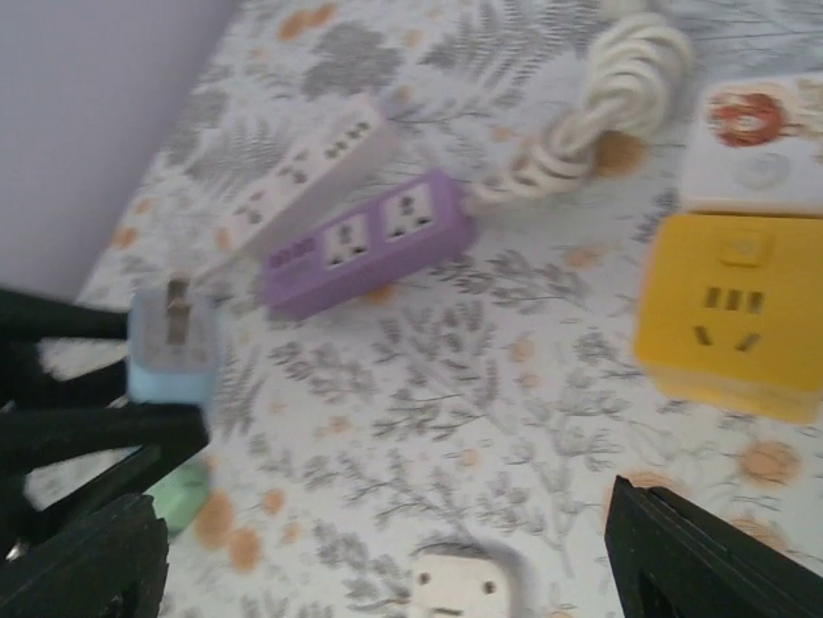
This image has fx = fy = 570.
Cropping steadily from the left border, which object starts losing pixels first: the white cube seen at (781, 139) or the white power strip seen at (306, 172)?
The white power strip.
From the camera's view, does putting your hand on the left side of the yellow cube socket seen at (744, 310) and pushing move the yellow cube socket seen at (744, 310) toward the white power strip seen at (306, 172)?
No.
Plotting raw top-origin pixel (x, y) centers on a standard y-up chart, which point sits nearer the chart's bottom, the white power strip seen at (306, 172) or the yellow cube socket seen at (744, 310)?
The white power strip.
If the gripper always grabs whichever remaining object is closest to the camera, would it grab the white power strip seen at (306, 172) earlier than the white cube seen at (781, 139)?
No.
